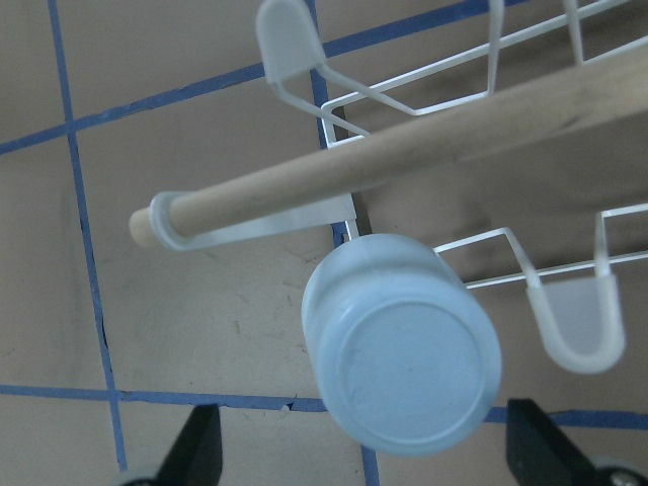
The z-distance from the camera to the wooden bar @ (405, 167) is 12 cm.
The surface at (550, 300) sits 12 cm from the camera.
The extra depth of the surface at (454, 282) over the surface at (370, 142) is 3 cm.
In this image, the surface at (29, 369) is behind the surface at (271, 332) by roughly 12 cm.
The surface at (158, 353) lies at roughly 39 cm from the camera.
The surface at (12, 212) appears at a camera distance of 45 cm.
